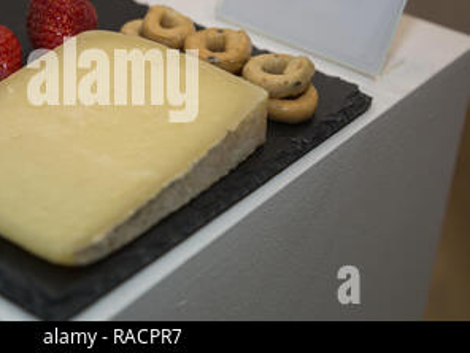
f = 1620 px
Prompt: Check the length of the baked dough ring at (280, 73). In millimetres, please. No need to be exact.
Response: My estimate is 32 millimetres.

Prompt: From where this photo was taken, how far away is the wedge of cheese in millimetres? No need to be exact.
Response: Looks like 682 millimetres.

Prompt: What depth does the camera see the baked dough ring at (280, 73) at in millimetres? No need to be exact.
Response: Roughly 771 millimetres.

